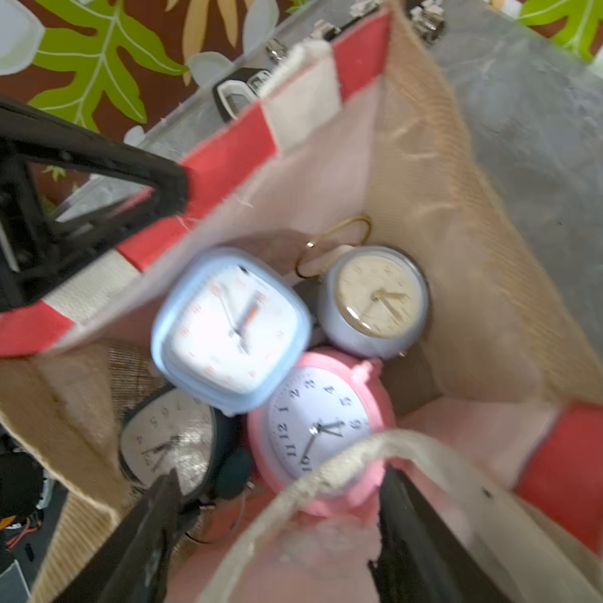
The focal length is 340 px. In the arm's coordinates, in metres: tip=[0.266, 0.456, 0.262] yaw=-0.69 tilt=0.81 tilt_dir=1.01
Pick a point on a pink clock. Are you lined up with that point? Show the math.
Pink clock: at (319, 417)
Spot straight below the gripper: (303, 451)
Offset right in the picture ≈ 0.013 m
Offset up in the picture ≈ 0.022 m
Picture right, in the arm's axes = (cos(yaw), sin(yaw)) = (cos(-0.69), sin(-0.69)) = (0.771, -0.637)
Picture up, in the arm's axes = (-sin(yaw), cos(yaw)) = (0.637, 0.771)
Move = offset right × picture right + offset up × picture up = 0.013 × (0.771, -0.637) + 0.022 × (0.637, 0.771) = (0.024, 0.009) m
New position = tip + move = (0.266, 0.456) + (0.024, 0.009) = (0.290, 0.465) m
Length of the move = √(0.024² + 0.009²) = 0.026 m
Lined up (within 0.02 m)? 0.026 ≥ 0.02, so no
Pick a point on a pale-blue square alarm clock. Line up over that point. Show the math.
Pale-blue square alarm clock: at (231, 328)
Spot straight below the gripper: (303, 451)
Offset right in the picture ≈ -0.041 m
Offset up in the picture ≈ 0.071 m
Picture right, in the arm's axes = (cos(yaw), sin(yaw)) = (cos(-0.69), sin(-0.69)) = (0.771, -0.637)
Picture up, in the arm's axes = (-sin(yaw), cos(yaw)) = (0.637, 0.771)
Move = offset right × picture right + offset up × picture up = -0.041 × (0.771, -0.637) + 0.071 × (0.637, 0.771) = (0.014, 0.081) m
New position = tip + move = (0.266, 0.456) + (0.014, 0.081) = (0.280, 0.537) m
Length of the move = √(0.014² + 0.081²) = 0.082 m
Already lined up (within 0.02 m)? 0.082 ≥ 0.02, so no
